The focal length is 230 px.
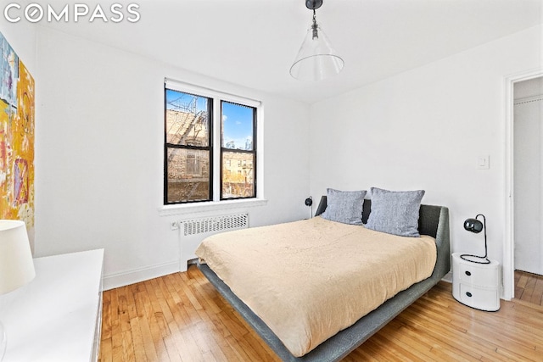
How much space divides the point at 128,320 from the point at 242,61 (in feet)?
8.87

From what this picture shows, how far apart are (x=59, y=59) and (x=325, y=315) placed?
9.83 feet

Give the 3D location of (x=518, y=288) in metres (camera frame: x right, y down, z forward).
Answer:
(2.49, 1.08, 2.33)

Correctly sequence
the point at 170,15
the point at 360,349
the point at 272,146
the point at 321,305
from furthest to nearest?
the point at 272,146
the point at 170,15
the point at 360,349
the point at 321,305

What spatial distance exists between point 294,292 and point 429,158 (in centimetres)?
235

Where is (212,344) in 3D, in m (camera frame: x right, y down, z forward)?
(-0.41, 1.13, 1.61)

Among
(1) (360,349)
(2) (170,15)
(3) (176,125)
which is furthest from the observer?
(3) (176,125)

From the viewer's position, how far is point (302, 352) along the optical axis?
1191 mm

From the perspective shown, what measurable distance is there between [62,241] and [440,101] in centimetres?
410

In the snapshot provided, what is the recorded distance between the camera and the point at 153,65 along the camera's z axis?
259 cm

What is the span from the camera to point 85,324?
975mm

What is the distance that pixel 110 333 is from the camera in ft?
5.62

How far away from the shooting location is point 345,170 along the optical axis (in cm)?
358

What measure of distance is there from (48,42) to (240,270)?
2.58 m

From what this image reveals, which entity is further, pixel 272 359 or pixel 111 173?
pixel 111 173

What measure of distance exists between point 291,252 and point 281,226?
84 centimetres

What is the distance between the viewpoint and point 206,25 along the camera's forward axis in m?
2.00

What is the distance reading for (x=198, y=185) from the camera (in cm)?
315

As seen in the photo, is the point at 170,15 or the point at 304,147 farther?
the point at 304,147

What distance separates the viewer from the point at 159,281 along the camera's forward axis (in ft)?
8.38

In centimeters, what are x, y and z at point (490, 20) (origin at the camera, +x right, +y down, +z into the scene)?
(184, -134, 194)

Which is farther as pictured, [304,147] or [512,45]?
[304,147]

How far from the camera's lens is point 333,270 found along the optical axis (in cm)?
156
